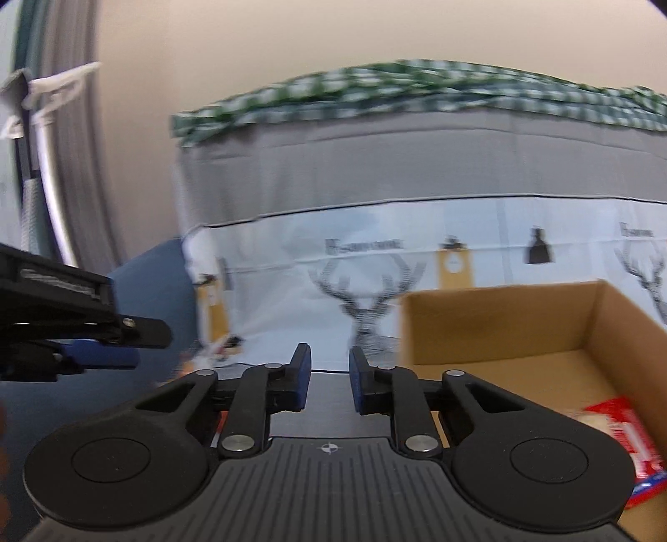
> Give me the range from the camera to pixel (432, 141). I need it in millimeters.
500
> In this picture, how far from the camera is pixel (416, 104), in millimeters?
484
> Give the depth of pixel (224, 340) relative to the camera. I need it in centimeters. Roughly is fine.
52
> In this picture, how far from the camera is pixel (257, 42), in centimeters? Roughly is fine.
60
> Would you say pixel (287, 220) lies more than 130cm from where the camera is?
No.
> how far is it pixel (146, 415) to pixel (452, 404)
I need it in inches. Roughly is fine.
3
